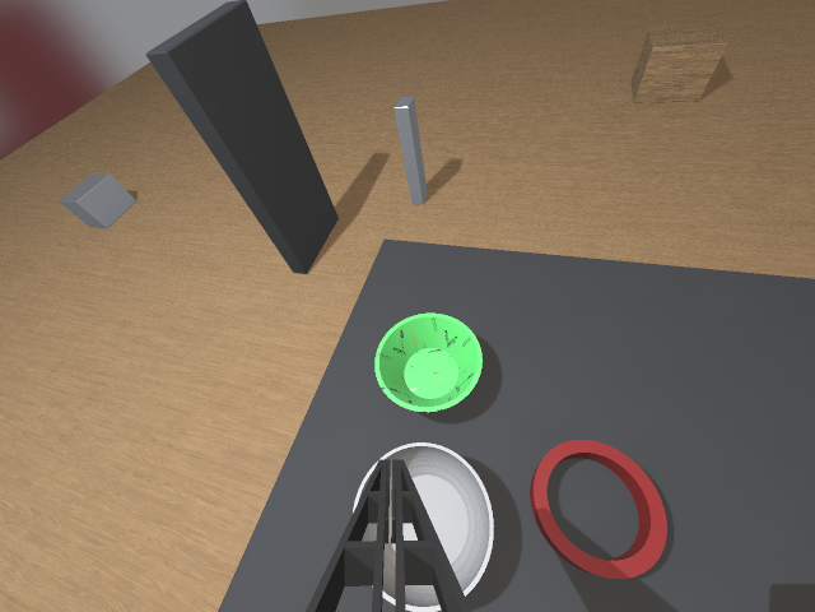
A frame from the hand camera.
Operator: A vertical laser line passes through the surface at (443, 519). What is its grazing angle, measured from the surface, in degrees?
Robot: 90 degrees
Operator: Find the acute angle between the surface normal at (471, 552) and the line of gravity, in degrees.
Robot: 57 degrees
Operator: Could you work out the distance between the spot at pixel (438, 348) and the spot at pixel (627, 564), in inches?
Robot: 9.5 in
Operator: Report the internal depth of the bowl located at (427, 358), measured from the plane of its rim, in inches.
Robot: 1.4 in
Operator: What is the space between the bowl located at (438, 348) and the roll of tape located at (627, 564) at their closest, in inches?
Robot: 3.3 in
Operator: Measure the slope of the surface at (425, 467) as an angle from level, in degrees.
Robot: 53 degrees
